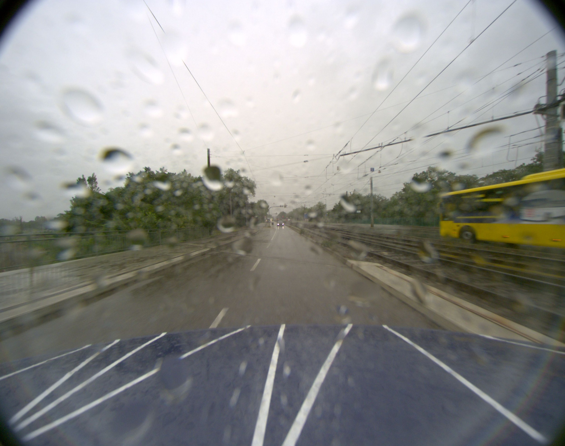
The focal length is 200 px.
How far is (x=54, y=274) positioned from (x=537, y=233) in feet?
58.5

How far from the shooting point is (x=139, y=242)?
44.1ft

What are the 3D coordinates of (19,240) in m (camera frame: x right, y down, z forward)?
(-8.94, 0.52, 6.72)

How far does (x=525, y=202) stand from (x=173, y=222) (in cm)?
2487

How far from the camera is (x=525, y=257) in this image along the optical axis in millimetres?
7473

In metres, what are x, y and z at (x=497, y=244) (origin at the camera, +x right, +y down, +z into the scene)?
(10.25, 0.95, 9.49)

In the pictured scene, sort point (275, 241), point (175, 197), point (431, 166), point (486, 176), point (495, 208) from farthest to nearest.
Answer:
point (486, 176) → point (431, 166) → point (175, 197) → point (275, 241) → point (495, 208)

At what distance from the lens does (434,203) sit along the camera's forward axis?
98.7ft

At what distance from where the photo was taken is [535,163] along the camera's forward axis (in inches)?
1336

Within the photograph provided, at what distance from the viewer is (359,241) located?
1491 centimetres

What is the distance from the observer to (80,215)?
19.1 metres

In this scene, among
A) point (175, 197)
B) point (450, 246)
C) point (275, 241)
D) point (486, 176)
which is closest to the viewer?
point (450, 246)

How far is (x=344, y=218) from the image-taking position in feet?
222

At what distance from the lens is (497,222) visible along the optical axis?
9.40m

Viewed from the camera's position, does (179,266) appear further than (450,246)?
No

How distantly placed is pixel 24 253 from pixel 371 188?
3663cm

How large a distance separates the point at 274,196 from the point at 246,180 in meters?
13.9

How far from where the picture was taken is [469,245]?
399 inches

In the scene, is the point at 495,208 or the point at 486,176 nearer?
the point at 495,208

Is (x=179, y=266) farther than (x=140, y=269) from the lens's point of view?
Yes

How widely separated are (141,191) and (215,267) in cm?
2112

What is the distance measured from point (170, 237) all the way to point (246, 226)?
42.1m

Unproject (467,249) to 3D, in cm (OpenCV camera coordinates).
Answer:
(887, 118, 959)
